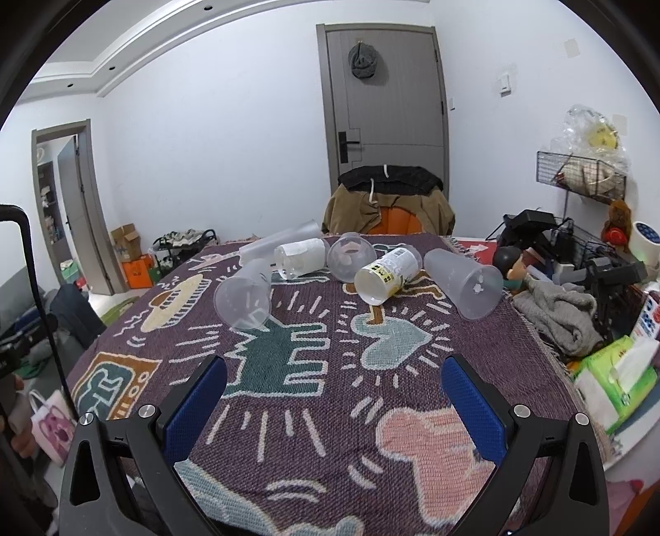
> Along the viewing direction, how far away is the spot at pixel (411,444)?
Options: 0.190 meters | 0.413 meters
0.190 meters
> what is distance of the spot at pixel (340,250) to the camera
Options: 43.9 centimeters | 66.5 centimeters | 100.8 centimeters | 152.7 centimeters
43.9 centimeters
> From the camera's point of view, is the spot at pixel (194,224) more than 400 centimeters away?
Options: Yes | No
No
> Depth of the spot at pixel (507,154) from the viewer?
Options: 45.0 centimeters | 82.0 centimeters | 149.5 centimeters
82.0 centimeters
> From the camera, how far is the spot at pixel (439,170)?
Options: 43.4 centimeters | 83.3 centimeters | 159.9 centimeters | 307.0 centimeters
159.9 centimeters
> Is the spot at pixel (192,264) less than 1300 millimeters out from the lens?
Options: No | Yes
Yes
